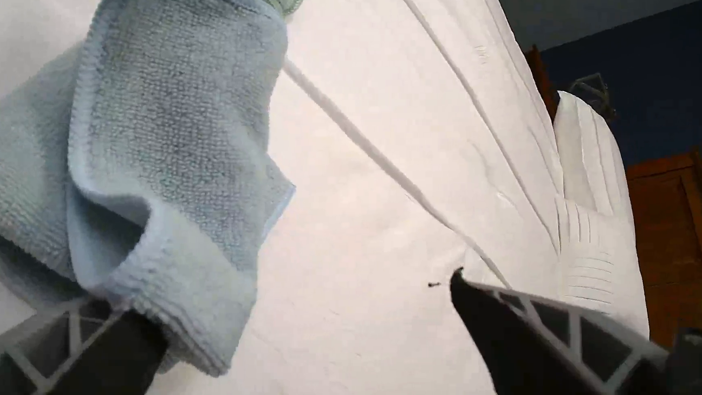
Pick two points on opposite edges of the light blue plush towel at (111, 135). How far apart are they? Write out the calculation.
Real size ≈ 12.1 cm
Endpoints: (11, 95), (284, 205)
Size in the image = sqrt((284 - 11)^2 + (205 - 95)^2) = 294 px
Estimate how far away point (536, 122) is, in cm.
103.1
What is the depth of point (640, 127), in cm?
187.1
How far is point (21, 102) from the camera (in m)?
0.12
